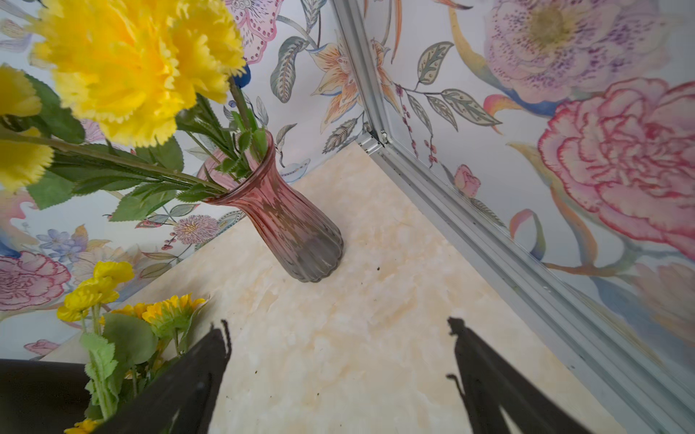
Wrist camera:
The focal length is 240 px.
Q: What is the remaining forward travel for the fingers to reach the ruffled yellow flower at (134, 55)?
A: Close to 3.5 centimetres.
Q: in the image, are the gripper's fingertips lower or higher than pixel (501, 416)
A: The gripper's fingertips are higher in the image.
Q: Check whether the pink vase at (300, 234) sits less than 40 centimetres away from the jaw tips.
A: Yep.
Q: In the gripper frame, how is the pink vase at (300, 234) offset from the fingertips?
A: It's 5.3 centimetres left, 8.1 centimetres down and 20.5 centimetres forward.
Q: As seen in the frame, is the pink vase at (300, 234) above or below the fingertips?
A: In the frame, the pink vase at (300, 234) is above the fingertips.
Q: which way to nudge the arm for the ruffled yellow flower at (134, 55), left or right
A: left
